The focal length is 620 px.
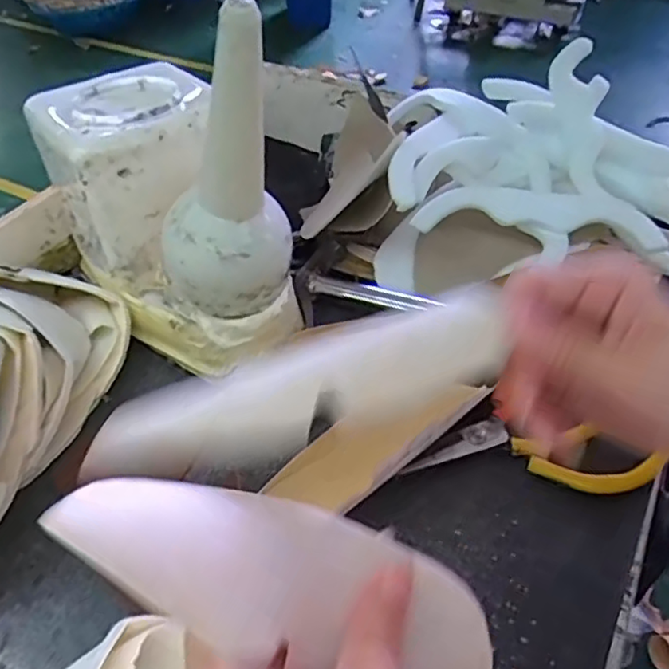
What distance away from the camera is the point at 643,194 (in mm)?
491

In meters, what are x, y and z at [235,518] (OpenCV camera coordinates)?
(-0.034, 0.063, 0.213)

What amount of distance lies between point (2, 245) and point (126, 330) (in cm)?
15.5

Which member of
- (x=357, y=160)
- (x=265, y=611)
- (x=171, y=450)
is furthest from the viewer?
(x=357, y=160)

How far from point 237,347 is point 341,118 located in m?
0.380

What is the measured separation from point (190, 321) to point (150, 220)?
0.086m

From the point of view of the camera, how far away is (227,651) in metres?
0.189

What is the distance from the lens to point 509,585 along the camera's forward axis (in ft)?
1.212

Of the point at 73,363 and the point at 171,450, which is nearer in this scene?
the point at 171,450

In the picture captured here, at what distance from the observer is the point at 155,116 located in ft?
1.552

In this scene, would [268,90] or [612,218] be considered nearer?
[612,218]

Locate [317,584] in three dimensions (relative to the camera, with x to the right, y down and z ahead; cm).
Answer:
(-0.6, 8.5, 21.2)

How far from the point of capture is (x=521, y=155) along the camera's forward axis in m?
0.541

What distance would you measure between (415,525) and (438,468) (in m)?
0.043

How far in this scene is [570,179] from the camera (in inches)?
20.83

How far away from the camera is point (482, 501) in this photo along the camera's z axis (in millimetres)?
404

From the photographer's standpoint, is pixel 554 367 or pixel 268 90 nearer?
pixel 554 367

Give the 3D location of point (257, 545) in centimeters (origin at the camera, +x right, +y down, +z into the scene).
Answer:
(-2.6, 7.1, 21.1)

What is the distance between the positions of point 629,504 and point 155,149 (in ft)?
1.316

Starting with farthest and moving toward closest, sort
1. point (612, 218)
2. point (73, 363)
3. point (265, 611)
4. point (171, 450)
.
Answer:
1. point (612, 218)
2. point (73, 363)
3. point (171, 450)
4. point (265, 611)

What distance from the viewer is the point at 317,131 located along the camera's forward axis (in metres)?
0.745

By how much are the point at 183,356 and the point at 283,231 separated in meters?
0.128

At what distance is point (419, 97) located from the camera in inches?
22.19
